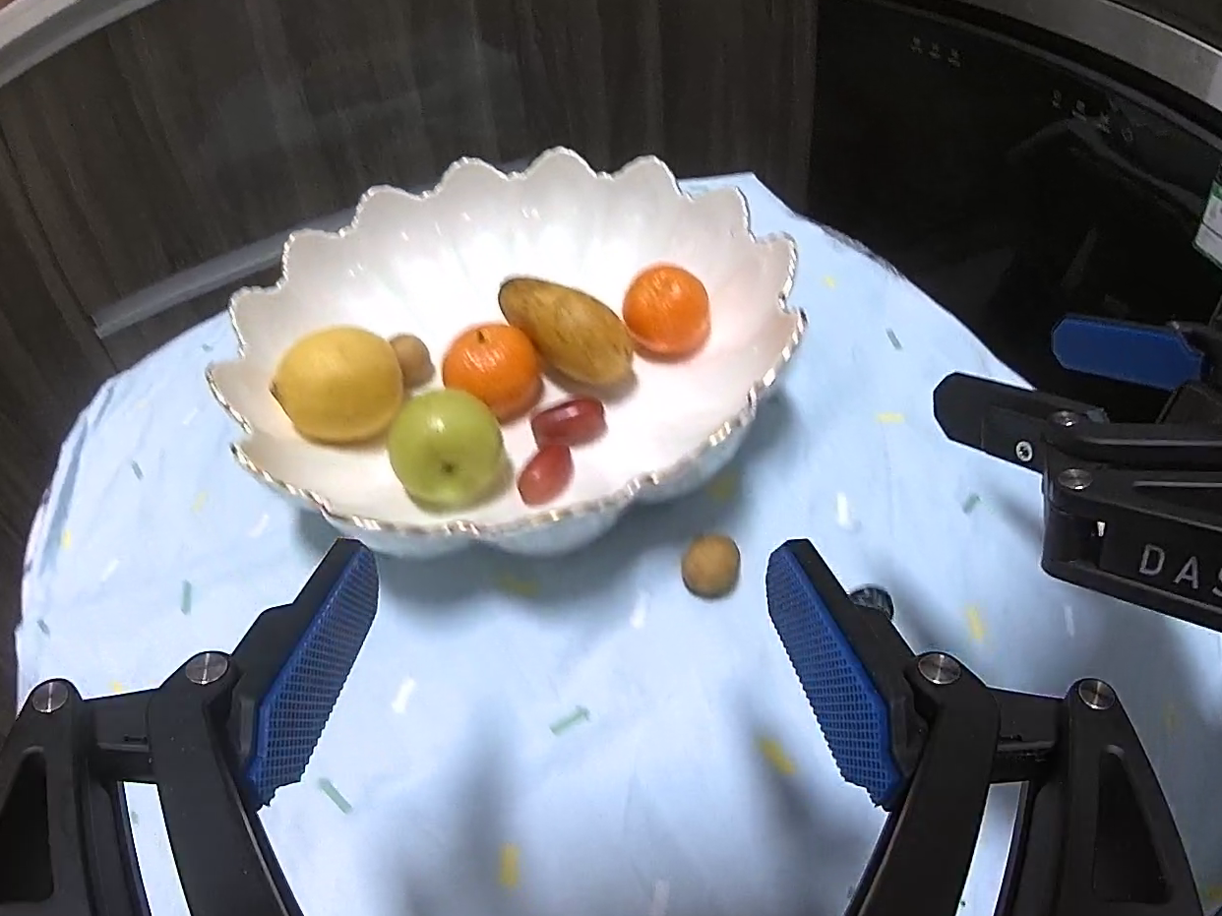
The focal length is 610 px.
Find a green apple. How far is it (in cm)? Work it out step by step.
Pixel: (444, 439)
Endpoints: (389, 462), (502, 437)
Apparent size = sqrt((502 - 389)^2 + (462 - 437)^2) = 116 px
Physical size: about 4.6 cm
Depth = focal length * physical size / apparent size = 610 * 4.6 / 116 = 24.2 cm
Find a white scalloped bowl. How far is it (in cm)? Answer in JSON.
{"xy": [422, 266], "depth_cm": 36.6}
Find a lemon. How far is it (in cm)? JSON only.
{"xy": [340, 377], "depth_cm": 25.3}
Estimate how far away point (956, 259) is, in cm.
59.5
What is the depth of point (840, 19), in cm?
59.2
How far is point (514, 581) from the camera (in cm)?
22.9
